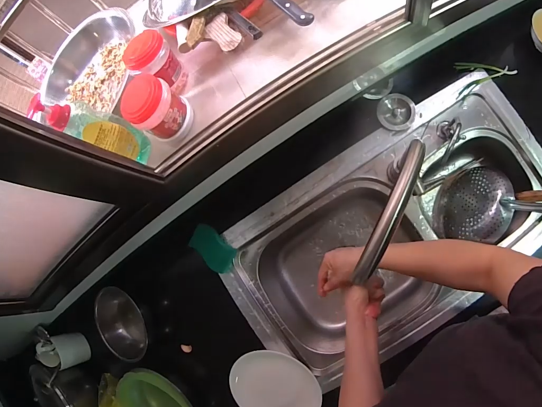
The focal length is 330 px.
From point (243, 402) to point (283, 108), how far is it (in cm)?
68.1

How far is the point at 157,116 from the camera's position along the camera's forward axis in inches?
21.20

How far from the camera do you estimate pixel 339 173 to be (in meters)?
0.714

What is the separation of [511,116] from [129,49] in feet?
2.845

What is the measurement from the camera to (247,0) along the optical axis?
1.841ft

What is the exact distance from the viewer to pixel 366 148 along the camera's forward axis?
69.7cm

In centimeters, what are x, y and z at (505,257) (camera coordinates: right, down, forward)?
(30.3, 8.3, 34.6)

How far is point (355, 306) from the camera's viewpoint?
55.8cm

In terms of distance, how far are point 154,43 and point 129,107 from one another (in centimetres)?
13.2

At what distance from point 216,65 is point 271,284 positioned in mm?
564

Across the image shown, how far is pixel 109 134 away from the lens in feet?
1.791

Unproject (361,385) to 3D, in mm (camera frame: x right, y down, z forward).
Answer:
(126, 307, 470)

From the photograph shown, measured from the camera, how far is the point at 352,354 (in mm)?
514

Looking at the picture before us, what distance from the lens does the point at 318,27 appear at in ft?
1.845

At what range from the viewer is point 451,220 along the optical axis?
0.728 meters

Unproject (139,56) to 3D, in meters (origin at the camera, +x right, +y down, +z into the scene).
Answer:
(-0.271, -0.262, 0.548)

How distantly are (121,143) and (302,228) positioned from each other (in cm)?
53.5

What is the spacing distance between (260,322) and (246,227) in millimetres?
228
